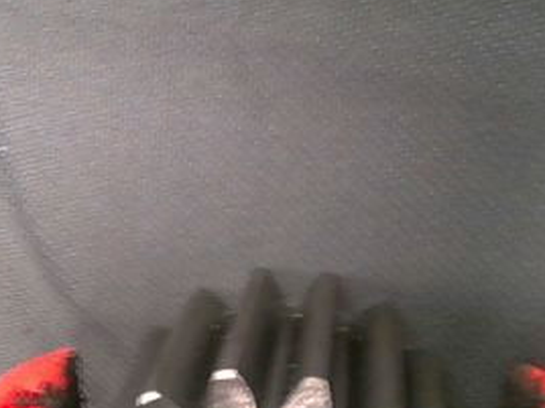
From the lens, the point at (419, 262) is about 0.10m away.
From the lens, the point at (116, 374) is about 0.11m away.
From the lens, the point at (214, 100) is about 0.10m away.
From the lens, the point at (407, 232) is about 0.10m away.
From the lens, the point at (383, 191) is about 0.10m away.
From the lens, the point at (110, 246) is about 0.10m away.
